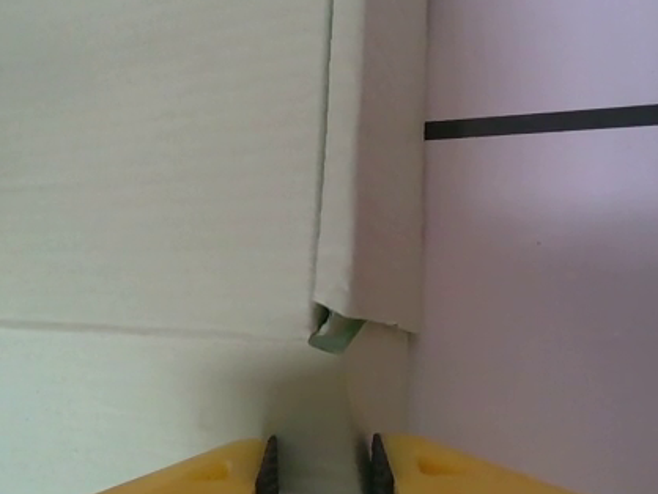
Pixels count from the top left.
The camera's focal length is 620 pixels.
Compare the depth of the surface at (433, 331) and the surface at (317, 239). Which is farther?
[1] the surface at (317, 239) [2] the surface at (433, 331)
[2]
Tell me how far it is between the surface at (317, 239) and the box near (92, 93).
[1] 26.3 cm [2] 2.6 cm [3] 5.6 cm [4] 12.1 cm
[3]
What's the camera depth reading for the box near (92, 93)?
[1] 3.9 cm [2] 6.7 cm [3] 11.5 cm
[3]
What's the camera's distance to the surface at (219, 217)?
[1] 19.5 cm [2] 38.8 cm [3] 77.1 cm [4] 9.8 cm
[4]
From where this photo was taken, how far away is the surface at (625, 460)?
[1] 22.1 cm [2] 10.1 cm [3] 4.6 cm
[2]
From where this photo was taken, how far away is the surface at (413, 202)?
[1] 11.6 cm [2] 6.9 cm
[1]
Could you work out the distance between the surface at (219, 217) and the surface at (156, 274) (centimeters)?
1.4 cm
